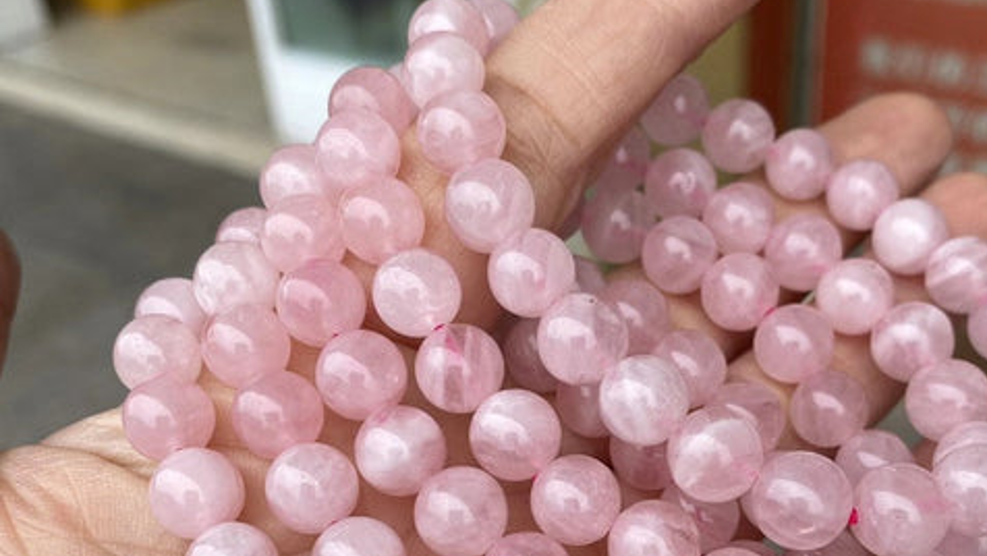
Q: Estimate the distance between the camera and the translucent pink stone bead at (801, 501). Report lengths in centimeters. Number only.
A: 20.0
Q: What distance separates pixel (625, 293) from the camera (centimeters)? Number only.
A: 23.2
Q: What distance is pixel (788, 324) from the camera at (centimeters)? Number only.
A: 22.7
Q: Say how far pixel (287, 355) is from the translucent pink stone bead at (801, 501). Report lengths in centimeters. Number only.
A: 5.8
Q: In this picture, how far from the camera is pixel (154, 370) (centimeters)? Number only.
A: 21.4
